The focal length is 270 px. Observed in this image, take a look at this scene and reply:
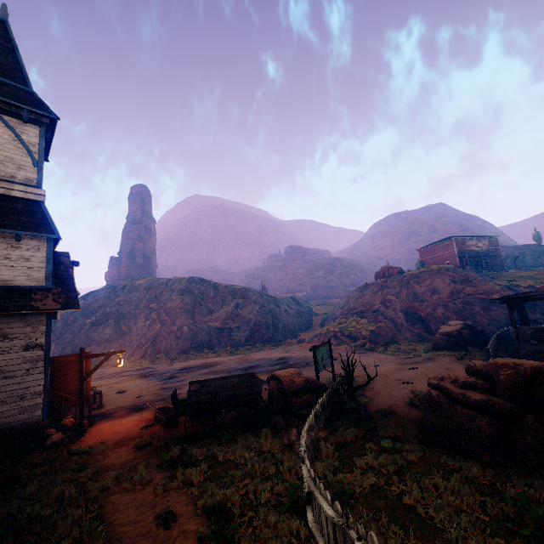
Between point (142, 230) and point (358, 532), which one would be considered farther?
point (142, 230)

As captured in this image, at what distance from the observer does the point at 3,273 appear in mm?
9992

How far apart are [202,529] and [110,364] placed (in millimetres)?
34663

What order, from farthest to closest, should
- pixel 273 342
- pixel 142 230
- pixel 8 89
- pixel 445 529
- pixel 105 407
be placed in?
pixel 142 230 > pixel 273 342 > pixel 105 407 > pixel 8 89 > pixel 445 529

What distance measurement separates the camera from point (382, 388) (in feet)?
42.9

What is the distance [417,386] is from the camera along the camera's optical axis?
12938 mm

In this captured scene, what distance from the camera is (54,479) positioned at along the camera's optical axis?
7.41 meters

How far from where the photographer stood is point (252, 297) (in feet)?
148

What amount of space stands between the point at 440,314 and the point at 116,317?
48.0 meters

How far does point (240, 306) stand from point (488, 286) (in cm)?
3158

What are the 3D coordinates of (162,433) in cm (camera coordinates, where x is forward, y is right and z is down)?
(1023, -411, 606)

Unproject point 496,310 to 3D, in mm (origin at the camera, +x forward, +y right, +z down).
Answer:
(28016, 23157, 3983)

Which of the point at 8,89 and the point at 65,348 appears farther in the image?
the point at 65,348

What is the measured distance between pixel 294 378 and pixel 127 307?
46898mm

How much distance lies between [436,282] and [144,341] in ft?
129

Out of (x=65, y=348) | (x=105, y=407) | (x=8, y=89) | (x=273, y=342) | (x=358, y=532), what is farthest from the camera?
(x=65, y=348)

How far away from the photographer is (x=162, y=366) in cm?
2794

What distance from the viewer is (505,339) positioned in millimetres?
23391

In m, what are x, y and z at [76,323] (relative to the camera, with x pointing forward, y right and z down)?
(46.31, -33.36, 8.76)

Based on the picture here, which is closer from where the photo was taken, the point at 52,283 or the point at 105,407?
the point at 52,283

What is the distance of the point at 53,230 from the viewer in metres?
11.1

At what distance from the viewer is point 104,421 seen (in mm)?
12281

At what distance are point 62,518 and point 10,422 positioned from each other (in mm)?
5688
